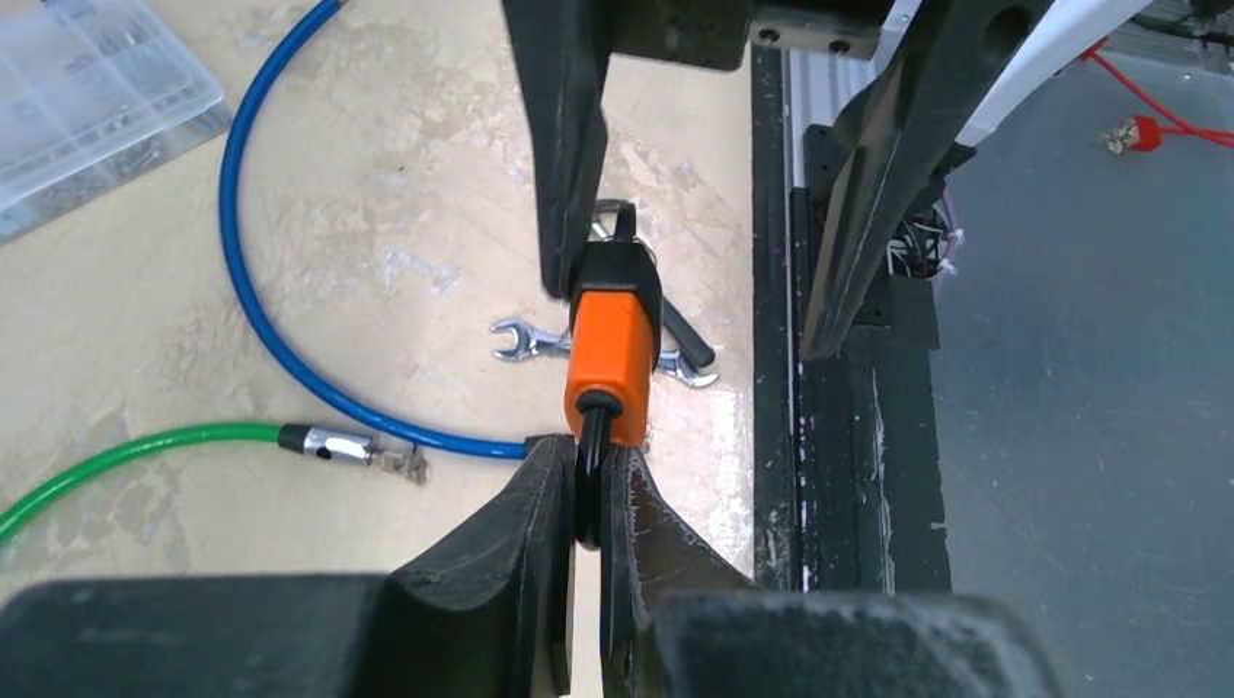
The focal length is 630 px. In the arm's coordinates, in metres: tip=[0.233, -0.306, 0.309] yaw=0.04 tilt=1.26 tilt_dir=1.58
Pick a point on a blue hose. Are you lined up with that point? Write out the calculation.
Blue hose: pixel (473, 447)
Spot straight below the gripper: (561, 568)
Gap right in the image ≈ -0.062 m
Gap up in the image ≈ 0.075 m
Image right, in the arm's axes = (cos(yaw), sin(yaw)) = (cos(0.04), sin(0.04)) = (0.999, 0.040)
Image up, in the arm's axes = (-sin(yaw), cos(yaw)) = (-0.040, 0.999)
Move = gap right * image right + gap up * image up = -0.062 * (0.999, 0.040) + 0.075 * (-0.040, 0.999) = (-0.065, 0.072) m
New position = tip + move = (0.233, -0.306) + (-0.065, 0.072) = (0.168, -0.234) m
Distance to move = sqrt((-0.065)^2 + 0.072^2) = 0.097 m
Lined up (within 0.02 m)? 0.097 >= 0.02, so no
